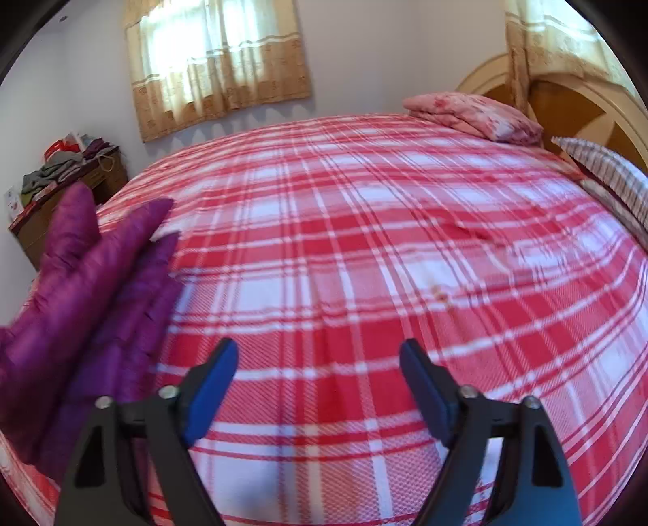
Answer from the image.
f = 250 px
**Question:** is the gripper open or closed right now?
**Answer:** Open

**Question:** How far away from the viewer does the bare plaid cover near (384, 243) sit, in centimetres?
**Answer:** About 24.8 cm

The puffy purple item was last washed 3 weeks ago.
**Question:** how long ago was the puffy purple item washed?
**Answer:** It was last washed 3 weeks ago.

**Question:** Compute the norm of the vector from the bare plaid cover near (384, 243) to the point at (491, 150). (in centimetres)
**Answer:** About 59.4 cm

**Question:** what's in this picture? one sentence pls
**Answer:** A gripper's two jaws are in front of a bed with a red and white plaid cover, with a puffy purple item on the left and curtained windows behind.

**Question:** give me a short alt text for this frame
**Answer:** Gripper view of a bedroom

